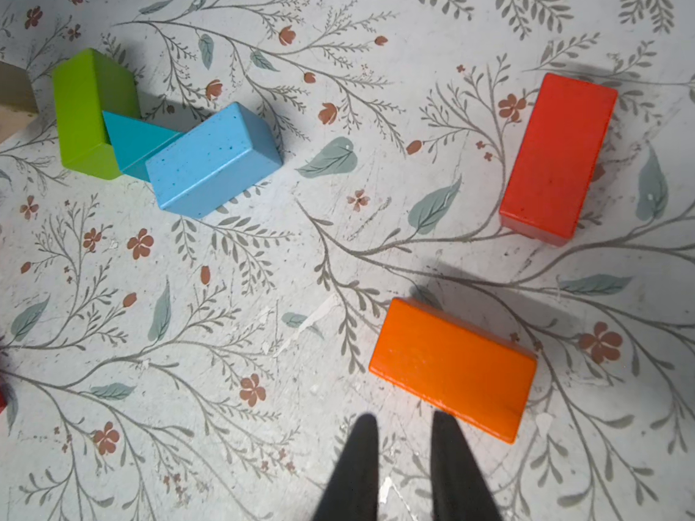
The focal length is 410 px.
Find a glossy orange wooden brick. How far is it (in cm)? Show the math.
Position in the image: (441, 358)
Opposite edges: (380, 333), (527, 400)
Size in the image = √((527 - 380)² + (400 - 333)²) = 162 px
Physical size ≈ 5.9 cm
Depth = focal length · physical size / size in the image = 410 · 5.9 / 162 = 14.9 cm
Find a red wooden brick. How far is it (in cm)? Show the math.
Position in the image: (546, 189)
Opposite edges: (531, 237), (582, 81)
Size in the image = √((582 - 531)² + (237 - 81)²) = 164 px
Physical size ≈ 6.3 cm
Depth = focal length · physical size / size in the image = 410 · 6.3 / 164 = 15.8 cm
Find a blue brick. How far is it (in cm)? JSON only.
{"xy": [220, 159], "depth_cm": 20.1}
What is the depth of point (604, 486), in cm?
16.2
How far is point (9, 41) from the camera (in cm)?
29.9
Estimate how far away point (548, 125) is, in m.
0.168
